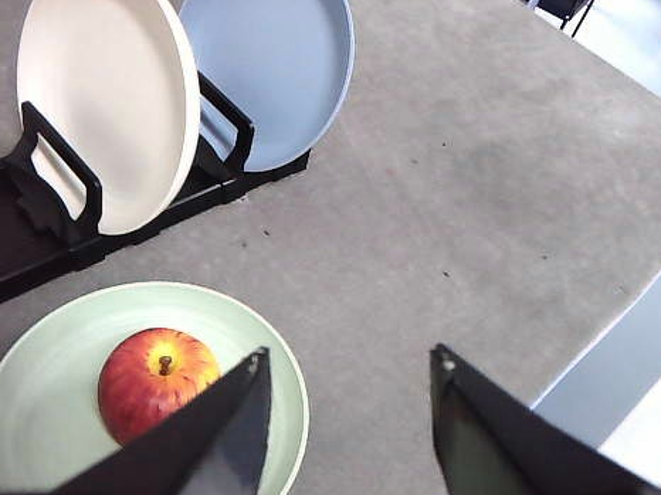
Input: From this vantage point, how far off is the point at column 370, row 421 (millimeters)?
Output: 470
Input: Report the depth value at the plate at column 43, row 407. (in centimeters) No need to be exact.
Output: 42
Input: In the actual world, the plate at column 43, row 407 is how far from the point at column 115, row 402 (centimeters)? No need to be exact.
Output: 7
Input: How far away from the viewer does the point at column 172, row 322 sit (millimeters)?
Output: 475
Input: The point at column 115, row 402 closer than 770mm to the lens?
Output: yes
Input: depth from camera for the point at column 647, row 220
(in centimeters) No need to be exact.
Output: 69
